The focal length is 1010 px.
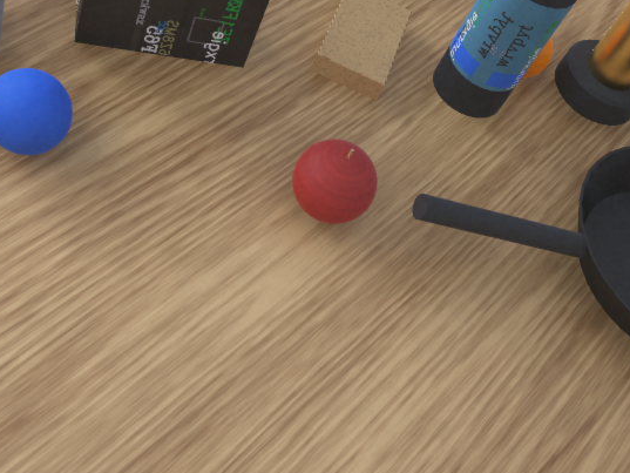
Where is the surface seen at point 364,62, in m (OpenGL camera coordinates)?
(0.046, 0.163, -0.944)

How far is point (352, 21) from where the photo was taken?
97.2 cm

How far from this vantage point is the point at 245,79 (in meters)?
0.916

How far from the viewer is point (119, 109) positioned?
849mm

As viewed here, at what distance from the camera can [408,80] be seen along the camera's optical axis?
985 millimetres

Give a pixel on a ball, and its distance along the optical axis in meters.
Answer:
(27, 112), 0.744 meters

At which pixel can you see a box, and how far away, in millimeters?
(361, 41), 960 millimeters

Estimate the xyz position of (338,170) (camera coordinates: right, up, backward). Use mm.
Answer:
(19, 52, -804)

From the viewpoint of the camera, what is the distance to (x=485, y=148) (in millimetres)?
966

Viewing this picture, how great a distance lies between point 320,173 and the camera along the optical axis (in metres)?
0.805

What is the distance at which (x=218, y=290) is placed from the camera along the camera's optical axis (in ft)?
2.565

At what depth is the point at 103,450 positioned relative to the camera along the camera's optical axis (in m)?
0.683
